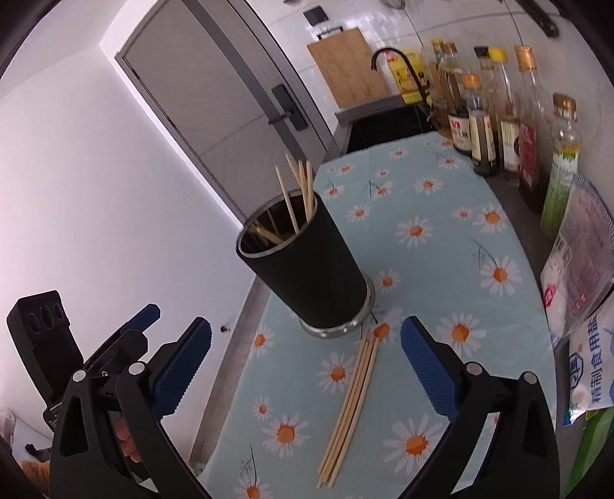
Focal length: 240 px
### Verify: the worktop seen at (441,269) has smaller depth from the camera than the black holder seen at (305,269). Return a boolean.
False

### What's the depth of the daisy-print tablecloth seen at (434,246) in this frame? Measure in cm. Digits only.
31.5

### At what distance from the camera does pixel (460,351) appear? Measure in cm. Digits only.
20.3

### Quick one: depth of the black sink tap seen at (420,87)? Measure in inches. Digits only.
26.5

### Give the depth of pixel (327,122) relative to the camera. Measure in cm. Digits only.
106.0

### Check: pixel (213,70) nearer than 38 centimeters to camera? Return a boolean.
False

